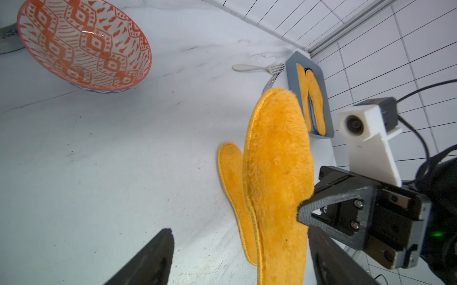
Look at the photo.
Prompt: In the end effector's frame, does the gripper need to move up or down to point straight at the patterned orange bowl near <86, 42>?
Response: up

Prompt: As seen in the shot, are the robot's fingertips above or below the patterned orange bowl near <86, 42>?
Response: below

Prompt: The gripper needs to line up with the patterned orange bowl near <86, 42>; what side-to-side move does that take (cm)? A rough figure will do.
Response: left: 21

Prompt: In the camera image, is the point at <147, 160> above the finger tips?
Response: yes

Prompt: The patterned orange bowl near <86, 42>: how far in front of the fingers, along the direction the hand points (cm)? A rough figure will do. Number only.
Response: 19

